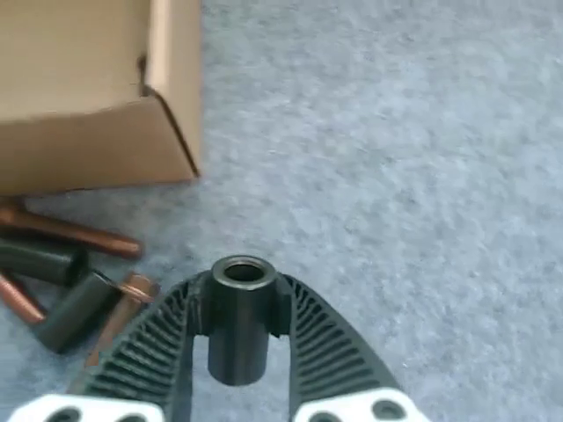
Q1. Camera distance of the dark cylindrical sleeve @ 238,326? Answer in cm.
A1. 11.2cm, roughly.

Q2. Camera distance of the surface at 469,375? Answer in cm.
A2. 16.6cm, roughly.

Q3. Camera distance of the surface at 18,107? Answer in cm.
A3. 23.7cm, roughly.

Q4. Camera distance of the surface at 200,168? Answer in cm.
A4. 19.9cm, roughly.

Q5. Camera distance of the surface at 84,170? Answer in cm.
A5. 18.4cm, roughly.

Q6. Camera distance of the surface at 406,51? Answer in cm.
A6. 22.8cm, roughly.

